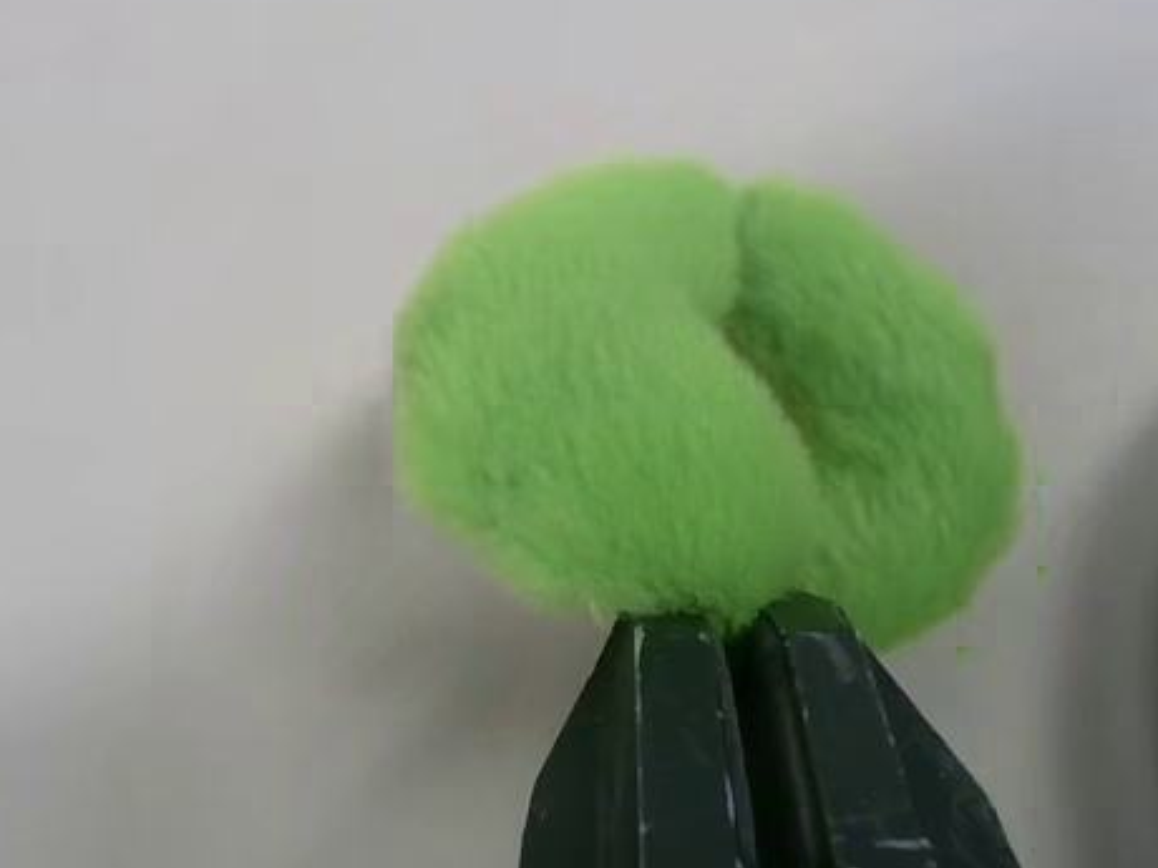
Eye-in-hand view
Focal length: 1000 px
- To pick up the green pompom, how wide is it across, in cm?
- Approximately 6.5 cm.
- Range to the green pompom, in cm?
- Approximately 9.1 cm.
